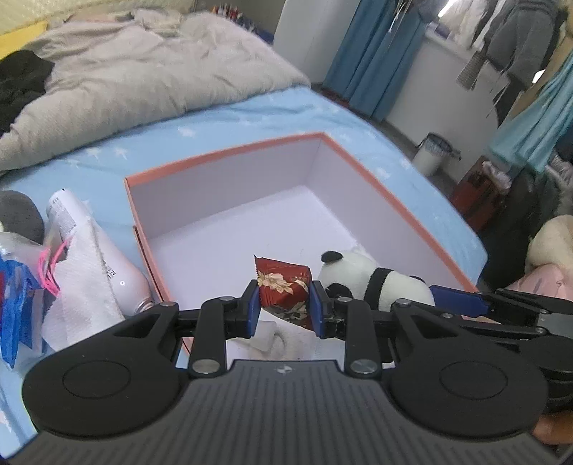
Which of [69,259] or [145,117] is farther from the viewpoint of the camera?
[145,117]

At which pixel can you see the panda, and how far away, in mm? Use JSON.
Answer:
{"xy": [362, 279], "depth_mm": 187}

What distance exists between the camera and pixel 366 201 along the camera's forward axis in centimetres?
38.9

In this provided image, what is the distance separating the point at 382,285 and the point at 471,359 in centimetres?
12.8

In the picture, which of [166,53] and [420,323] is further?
[166,53]

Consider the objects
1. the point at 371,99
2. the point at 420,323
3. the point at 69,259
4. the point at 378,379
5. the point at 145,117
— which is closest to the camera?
the point at 378,379

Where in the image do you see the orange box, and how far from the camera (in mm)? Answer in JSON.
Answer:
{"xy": [222, 154], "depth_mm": 324}

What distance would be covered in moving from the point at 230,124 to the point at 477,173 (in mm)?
1398

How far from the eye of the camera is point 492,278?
3.909 feet

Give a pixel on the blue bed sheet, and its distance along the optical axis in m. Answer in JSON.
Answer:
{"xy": [251, 118], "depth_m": 0.583}

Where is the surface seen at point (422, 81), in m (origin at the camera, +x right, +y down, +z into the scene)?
(1.078, -1.131, 1.701)

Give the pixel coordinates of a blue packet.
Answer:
(18, 315)

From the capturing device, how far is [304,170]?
451 mm

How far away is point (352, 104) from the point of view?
204.3 cm

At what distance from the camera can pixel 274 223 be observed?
418 mm

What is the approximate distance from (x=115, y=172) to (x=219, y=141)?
212mm

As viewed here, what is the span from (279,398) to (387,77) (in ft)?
7.365

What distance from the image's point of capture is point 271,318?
319 millimetres

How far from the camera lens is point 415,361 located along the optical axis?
5.7 centimetres

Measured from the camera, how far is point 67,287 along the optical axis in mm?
221

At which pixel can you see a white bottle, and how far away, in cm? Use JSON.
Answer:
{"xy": [107, 265], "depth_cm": 25.1}

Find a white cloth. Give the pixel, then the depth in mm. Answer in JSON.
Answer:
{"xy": [82, 283], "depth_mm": 230}

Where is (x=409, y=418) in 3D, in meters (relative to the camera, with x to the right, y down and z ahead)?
(0.026, 0.040, 0.040)
